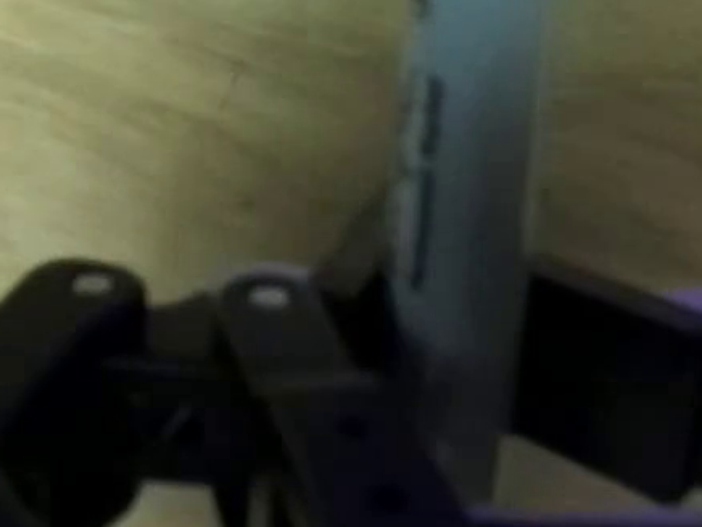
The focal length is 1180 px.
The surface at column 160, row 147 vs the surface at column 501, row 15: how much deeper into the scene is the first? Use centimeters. 19.5
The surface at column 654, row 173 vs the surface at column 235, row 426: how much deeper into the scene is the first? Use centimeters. 20.5
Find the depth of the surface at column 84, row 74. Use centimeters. 31.7
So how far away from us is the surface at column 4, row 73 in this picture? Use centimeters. 31.7
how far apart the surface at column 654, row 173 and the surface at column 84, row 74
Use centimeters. 15.4
